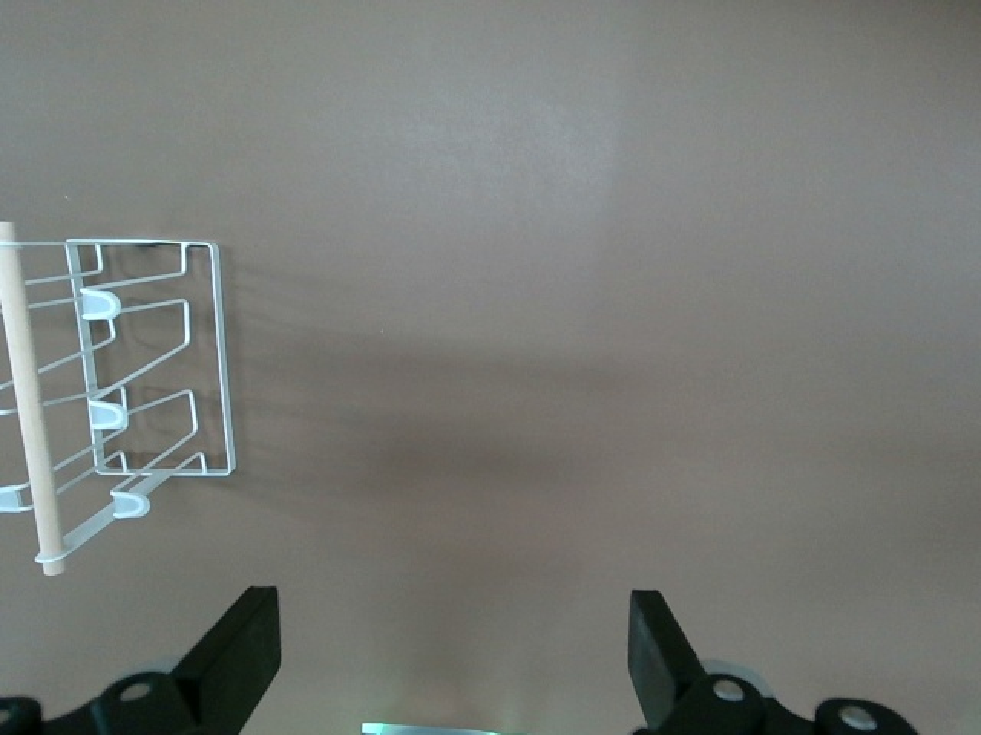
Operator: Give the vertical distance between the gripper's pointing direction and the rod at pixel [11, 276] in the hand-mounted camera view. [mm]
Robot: 106 up
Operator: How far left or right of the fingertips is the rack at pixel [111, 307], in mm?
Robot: 254 left
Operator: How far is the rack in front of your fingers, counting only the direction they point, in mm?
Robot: 249
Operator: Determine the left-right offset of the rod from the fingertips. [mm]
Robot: 301 left
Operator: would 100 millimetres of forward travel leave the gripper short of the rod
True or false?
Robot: True
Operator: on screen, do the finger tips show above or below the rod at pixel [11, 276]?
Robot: Below
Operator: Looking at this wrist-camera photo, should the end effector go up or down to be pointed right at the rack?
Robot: up
